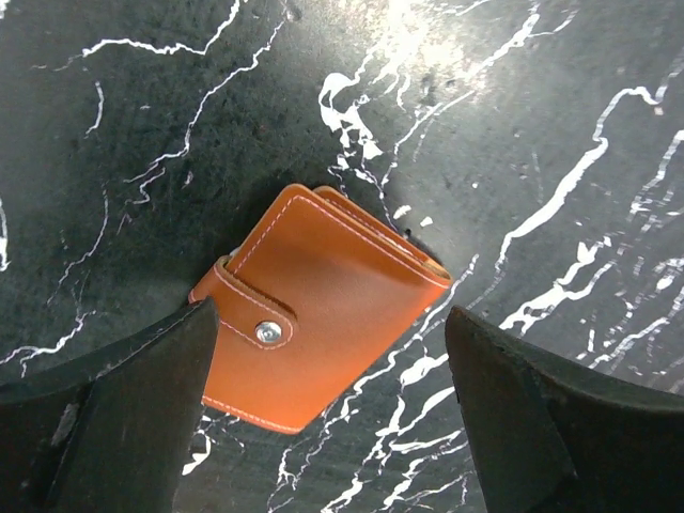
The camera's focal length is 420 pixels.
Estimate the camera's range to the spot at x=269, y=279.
Approx. 14.7 cm
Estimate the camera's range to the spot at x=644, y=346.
Approx. 23.3 cm
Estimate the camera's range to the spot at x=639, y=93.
Approx. 14.9 cm
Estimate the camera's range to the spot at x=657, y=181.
Approx. 17.2 cm
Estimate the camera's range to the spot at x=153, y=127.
Approx. 12.9 cm
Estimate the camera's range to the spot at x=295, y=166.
Approx. 14.3 cm
